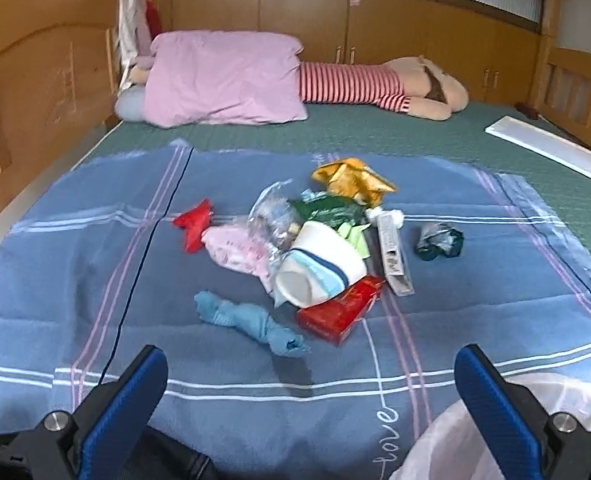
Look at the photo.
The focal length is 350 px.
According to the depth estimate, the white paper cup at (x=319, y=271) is 37.6 centimetres from the camera.
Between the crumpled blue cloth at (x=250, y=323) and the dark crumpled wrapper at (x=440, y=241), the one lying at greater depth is the dark crumpled wrapper.
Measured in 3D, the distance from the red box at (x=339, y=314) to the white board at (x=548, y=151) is 110.0 centimetres.
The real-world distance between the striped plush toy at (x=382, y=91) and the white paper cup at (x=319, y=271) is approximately 99.9 centimetres.
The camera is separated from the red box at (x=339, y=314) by 37.4 centimetres.
